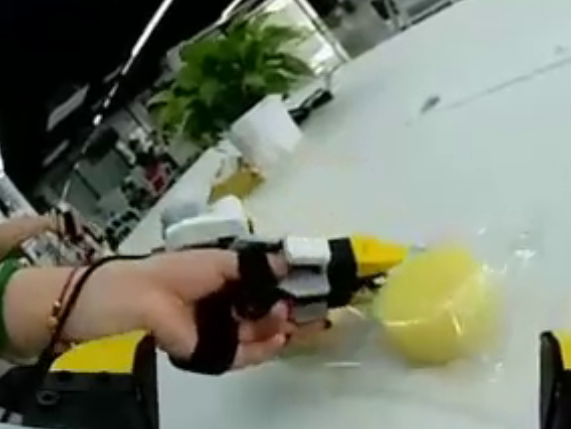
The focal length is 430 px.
additional distance pixel (419, 162) beyond pixel (326, 379) (centimetres) = 15.7
additional distance pixel (521, 81) beyond pixel (298, 401) (centimetres) = 10.8
additional distance pixel (385, 295) beyond pixel (565, 383) (centimetres) = 20.6
depth to pixel (163, 329) (centimetres) = 26.5
